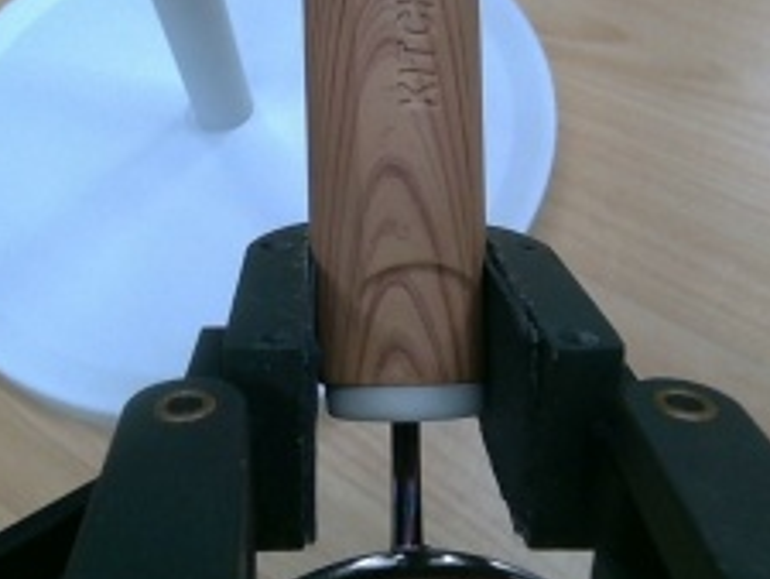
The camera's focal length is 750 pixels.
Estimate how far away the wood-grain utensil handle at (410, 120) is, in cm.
9.6
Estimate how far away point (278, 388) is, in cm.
7.7
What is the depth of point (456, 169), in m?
0.095
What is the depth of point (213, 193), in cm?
22.5
